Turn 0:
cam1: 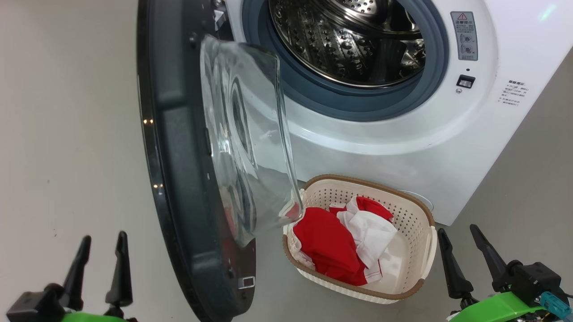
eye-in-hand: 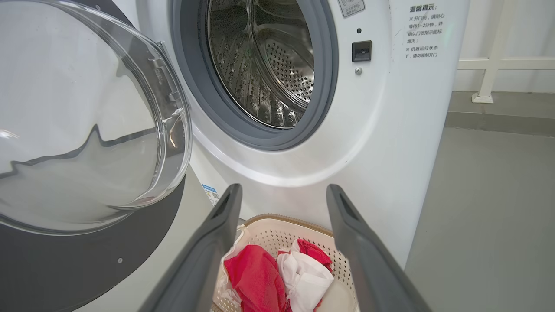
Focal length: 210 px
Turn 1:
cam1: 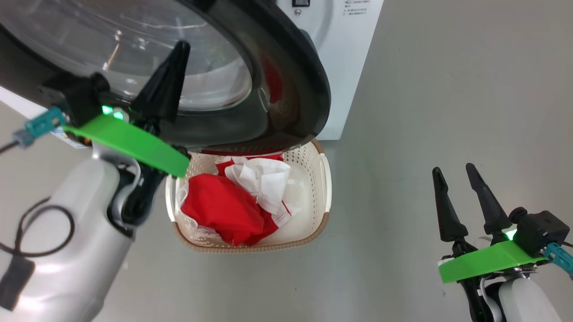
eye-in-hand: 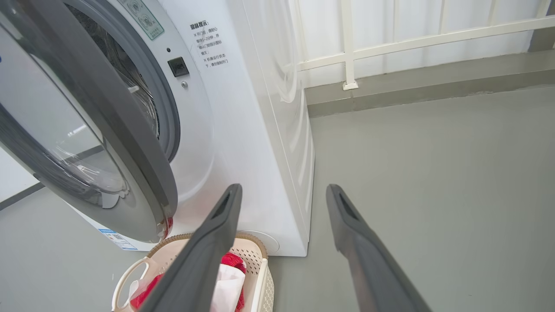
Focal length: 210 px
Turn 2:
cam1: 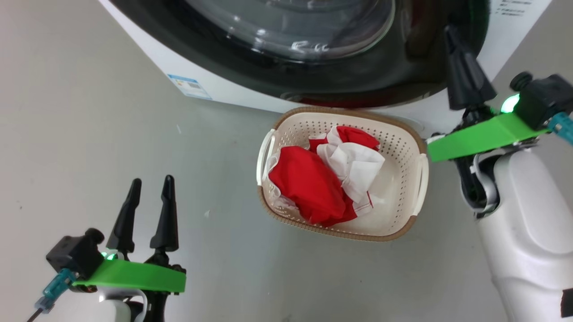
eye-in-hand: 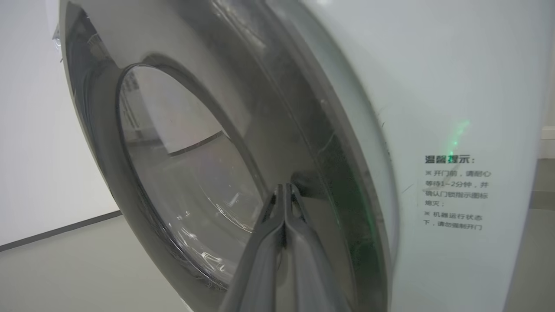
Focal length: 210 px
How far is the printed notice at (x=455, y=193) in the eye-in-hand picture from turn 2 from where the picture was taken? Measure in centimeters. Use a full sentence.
From the lens, the printed notice at (x=455, y=193) in the eye-in-hand picture from turn 2 is about 12.4 centimeters away.
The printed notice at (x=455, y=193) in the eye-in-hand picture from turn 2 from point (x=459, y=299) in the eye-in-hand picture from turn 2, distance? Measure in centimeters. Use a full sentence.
Measured point to point, the printed notice at (x=455, y=193) in the eye-in-hand picture from turn 2 and point (x=459, y=299) in the eye-in-hand picture from turn 2 are 8.8 centimeters apart.
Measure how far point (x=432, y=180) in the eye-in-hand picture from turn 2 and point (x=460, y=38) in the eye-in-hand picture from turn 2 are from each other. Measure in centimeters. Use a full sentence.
The estimated distance from point (x=460, y=38) in the eye-in-hand picture from turn 2 to point (x=432, y=180) in the eye-in-hand picture from turn 2 is 7.8 centimeters.
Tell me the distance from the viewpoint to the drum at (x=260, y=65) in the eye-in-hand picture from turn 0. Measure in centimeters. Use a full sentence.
In camera coordinates, the drum at (x=260, y=65) in the eye-in-hand picture from turn 0 has a depth of 71.3 centimeters.
